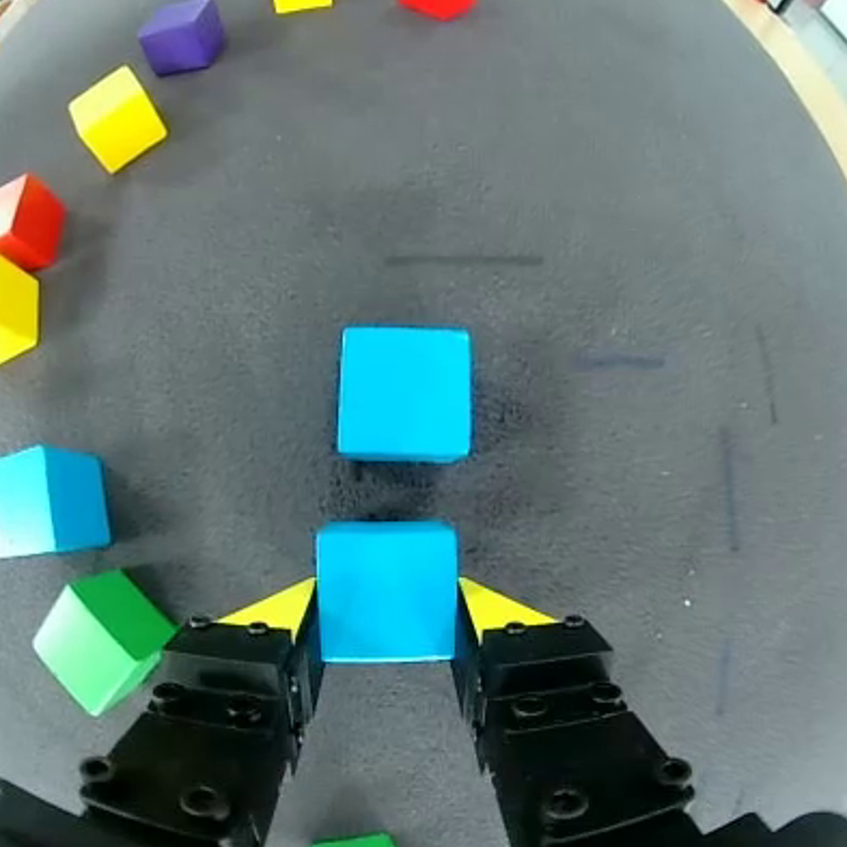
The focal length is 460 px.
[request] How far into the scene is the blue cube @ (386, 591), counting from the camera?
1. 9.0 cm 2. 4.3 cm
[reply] 1.
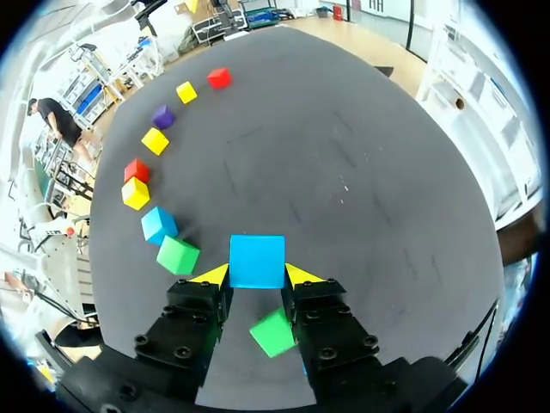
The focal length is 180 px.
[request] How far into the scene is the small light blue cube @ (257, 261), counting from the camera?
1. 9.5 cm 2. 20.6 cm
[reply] 1.
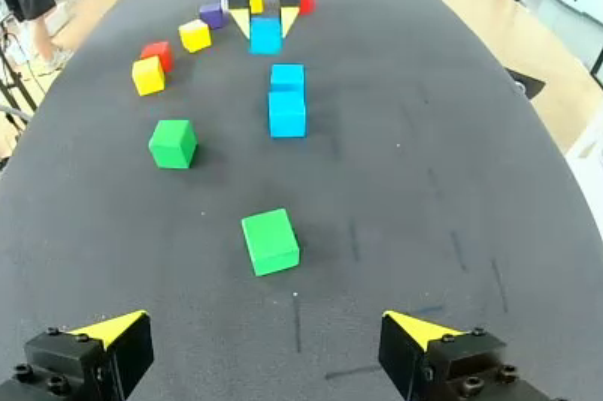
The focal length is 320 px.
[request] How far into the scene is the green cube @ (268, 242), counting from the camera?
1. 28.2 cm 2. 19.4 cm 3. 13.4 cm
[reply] 2.
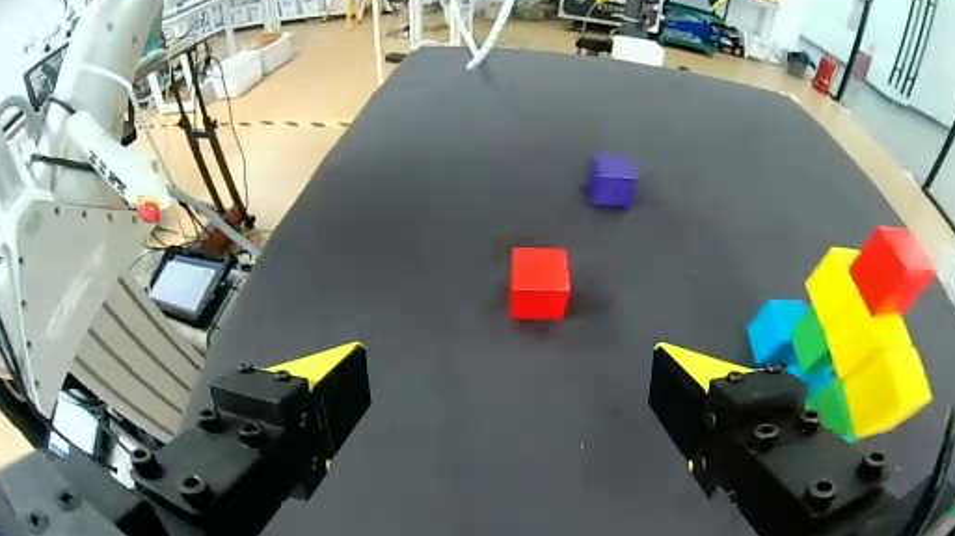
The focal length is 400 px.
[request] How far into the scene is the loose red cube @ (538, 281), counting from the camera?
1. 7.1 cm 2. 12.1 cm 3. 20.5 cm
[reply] 3.
